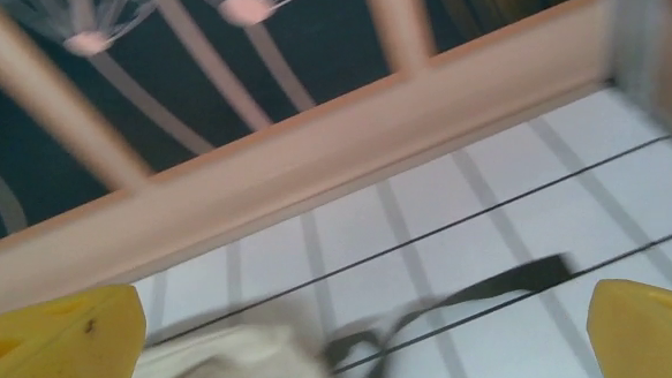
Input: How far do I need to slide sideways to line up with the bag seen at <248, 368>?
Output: left 3.8 inches
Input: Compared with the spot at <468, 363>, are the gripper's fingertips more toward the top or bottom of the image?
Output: top
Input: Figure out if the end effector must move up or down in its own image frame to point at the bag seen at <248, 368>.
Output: down
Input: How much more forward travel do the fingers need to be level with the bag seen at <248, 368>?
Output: roughly 7.9 inches
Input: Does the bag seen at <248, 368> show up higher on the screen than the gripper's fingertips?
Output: no
